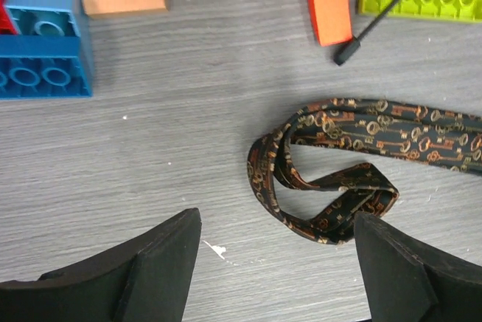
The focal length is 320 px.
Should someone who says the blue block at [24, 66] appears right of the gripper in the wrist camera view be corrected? yes
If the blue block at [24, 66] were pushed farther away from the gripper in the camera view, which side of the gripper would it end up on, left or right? left
